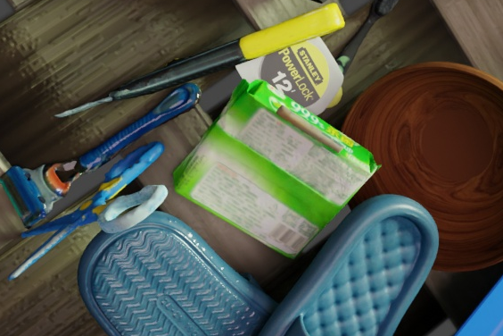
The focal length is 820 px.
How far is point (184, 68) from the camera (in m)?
0.529
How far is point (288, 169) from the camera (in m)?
0.532
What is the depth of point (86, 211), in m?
0.496
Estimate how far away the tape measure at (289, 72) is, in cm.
56.8
